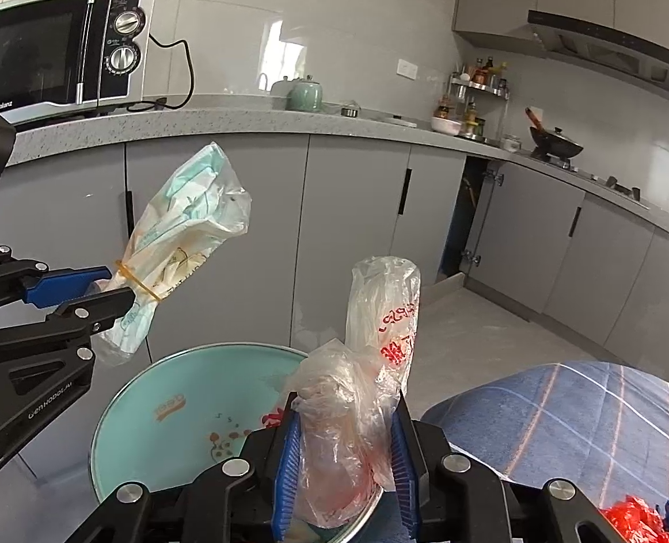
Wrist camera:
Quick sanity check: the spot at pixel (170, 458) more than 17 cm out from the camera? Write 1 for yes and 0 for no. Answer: 1
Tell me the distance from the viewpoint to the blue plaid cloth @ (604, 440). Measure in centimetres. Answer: about 22.1 cm
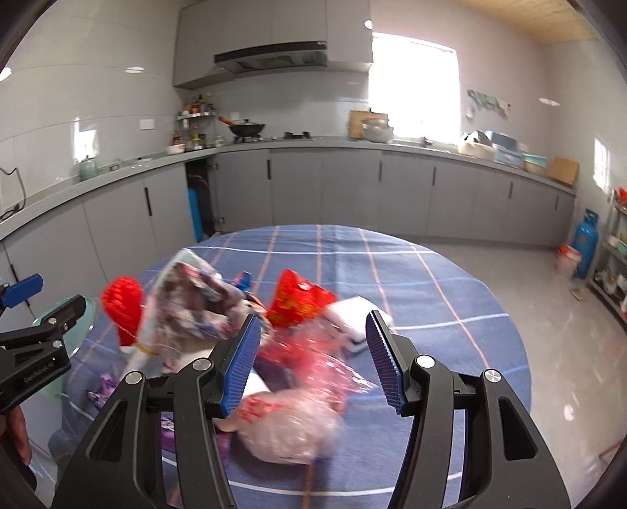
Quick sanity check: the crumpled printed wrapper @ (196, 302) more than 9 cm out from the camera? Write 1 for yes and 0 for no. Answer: 1
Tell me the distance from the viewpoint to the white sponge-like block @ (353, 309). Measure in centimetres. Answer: about 25.0 cm
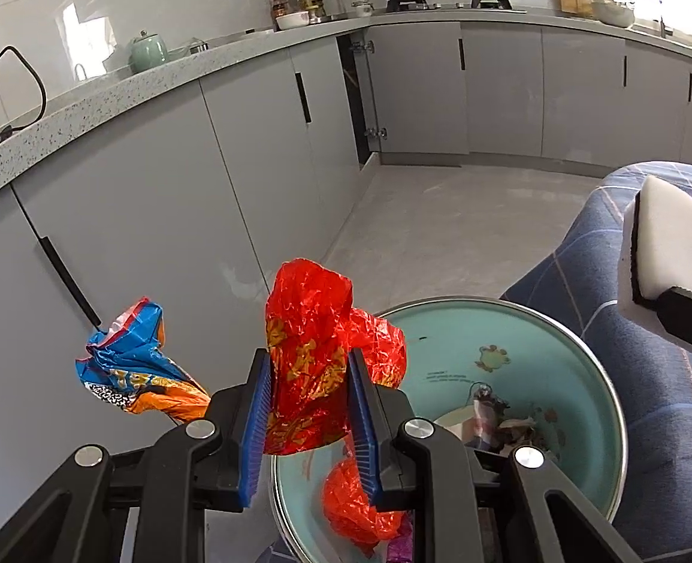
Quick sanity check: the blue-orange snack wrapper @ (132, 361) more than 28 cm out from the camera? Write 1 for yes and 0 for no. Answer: 0
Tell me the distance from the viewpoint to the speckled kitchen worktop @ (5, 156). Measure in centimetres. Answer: about 24.5 cm
